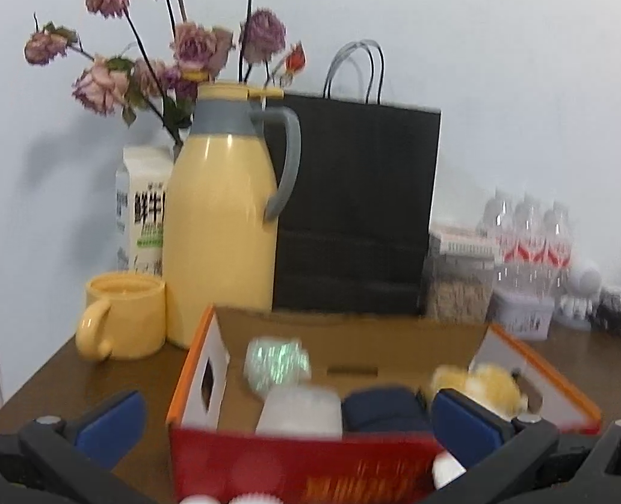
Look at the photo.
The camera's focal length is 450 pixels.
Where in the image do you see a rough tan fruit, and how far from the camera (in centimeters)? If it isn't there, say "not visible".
not visible
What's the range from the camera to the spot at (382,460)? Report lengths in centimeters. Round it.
26
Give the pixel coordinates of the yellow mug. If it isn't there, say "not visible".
(124,323)
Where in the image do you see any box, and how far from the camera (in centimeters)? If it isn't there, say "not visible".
(305,476), 26 cm
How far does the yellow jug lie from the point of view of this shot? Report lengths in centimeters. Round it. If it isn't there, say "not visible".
49
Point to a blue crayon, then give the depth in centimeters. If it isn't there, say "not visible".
not visible
